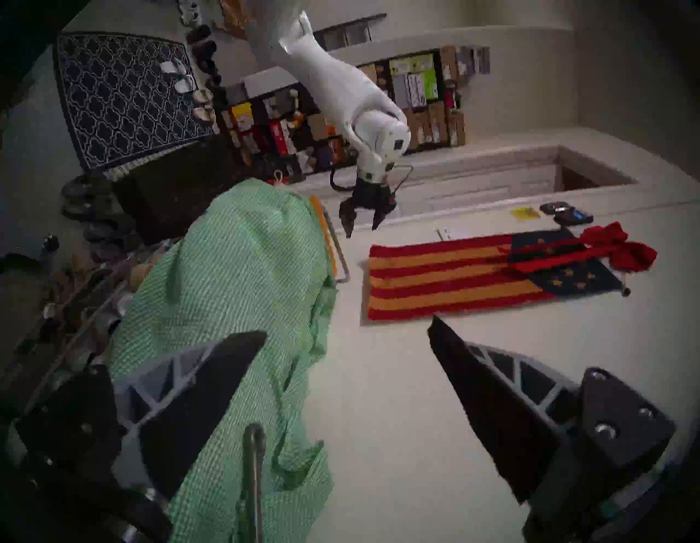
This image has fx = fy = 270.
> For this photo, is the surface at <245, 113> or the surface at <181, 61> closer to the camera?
The surface at <181, 61>
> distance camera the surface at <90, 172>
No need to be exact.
Approx. 92 centimetres
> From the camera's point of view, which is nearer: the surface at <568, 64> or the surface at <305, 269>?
The surface at <305, 269>
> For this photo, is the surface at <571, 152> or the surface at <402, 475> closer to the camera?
The surface at <402, 475>
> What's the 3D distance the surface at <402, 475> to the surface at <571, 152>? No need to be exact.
Approx. 200 centimetres
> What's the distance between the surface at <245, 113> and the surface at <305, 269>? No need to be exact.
Approx. 206 centimetres
